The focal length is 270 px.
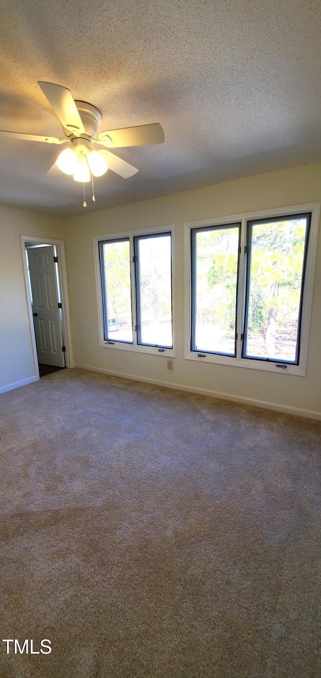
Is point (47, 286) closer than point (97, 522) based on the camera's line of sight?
No

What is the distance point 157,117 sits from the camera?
177 cm

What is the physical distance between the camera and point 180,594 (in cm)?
127

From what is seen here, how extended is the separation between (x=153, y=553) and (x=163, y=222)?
10.6ft

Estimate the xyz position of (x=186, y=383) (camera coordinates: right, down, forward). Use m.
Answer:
(0.35, 0.60, 3.62)

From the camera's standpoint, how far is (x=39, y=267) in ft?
15.1

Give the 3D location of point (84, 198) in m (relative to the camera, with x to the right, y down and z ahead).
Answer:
(-0.87, -1.62, 3.13)

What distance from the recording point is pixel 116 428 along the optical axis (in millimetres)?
2748

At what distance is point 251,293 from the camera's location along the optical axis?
300 centimetres

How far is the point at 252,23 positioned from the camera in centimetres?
115

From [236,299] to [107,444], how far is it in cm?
203

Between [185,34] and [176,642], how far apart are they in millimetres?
2552

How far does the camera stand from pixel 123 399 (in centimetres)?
341

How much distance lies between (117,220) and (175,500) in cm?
342

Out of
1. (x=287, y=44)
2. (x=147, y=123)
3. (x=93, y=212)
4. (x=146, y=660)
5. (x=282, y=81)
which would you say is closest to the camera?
(x=146, y=660)

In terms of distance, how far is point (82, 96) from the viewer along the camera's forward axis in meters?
1.55

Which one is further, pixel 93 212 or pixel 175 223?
pixel 93 212

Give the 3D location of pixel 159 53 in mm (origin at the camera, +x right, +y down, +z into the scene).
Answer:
(-6, -1331, 1272)

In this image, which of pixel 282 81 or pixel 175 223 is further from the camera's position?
pixel 175 223

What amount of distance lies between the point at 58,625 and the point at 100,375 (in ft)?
10.8

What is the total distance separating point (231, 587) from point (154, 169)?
3014 mm

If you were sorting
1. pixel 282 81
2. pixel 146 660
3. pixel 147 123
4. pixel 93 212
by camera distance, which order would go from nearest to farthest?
pixel 146 660, pixel 282 81, pixel 147 123, pixel 93 212

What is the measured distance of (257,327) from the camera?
3047 millimetres
